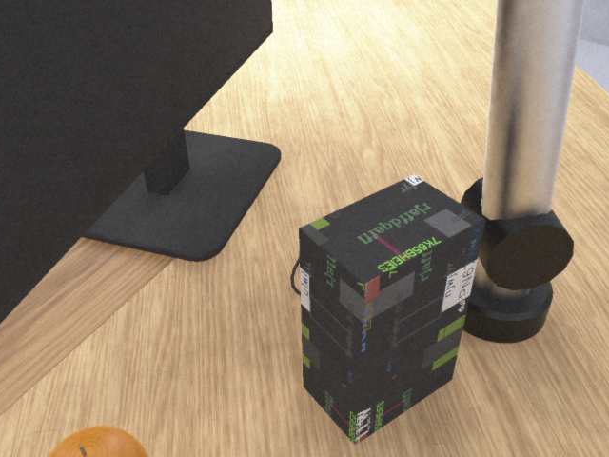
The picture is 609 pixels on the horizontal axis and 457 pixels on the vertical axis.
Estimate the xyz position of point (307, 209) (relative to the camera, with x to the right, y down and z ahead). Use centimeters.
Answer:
(0.4, -2.0, 67.5)

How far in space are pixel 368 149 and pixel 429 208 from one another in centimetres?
37.2

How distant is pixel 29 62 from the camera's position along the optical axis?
0.429m

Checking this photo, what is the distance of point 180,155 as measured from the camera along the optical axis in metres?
0.692

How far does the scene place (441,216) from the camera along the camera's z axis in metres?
0.399

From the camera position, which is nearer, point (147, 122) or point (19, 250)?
point (19, 250)

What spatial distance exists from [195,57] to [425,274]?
39.6 centimetres

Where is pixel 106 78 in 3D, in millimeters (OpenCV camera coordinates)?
(-166, -125, 517)

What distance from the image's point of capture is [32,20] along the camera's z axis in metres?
0.424

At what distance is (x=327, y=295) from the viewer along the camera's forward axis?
396mm

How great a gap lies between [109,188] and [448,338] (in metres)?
0.317

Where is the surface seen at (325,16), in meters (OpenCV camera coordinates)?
(0.038, -0.379, 1.120)

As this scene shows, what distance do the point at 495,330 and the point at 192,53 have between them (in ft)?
1.338

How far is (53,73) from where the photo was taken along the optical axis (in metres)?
0.454

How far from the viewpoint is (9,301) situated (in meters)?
0.455

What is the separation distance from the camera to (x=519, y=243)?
46.2cm

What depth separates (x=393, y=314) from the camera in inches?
15.28

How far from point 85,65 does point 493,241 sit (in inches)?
13.49

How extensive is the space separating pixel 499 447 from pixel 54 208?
378 millimetres
